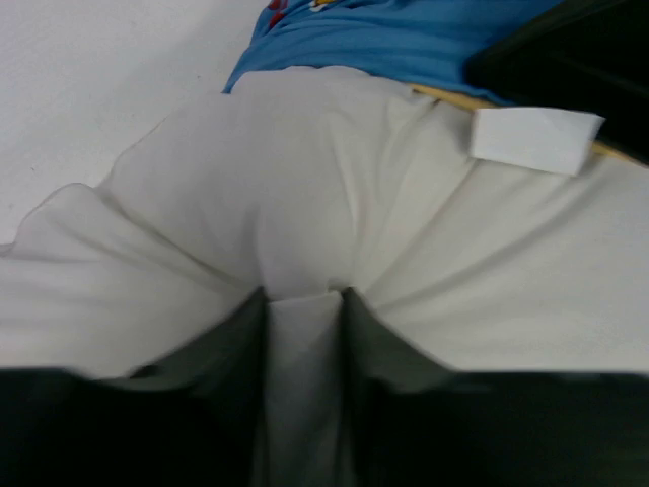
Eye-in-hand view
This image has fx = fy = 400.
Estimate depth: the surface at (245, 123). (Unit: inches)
I'd say 6.4 inches.

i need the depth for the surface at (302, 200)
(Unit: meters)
The depth is 0.153 meters.

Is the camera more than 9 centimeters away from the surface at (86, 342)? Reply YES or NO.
YES

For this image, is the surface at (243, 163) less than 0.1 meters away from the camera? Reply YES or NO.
NO

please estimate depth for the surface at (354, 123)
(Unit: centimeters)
16.0 centimeters.

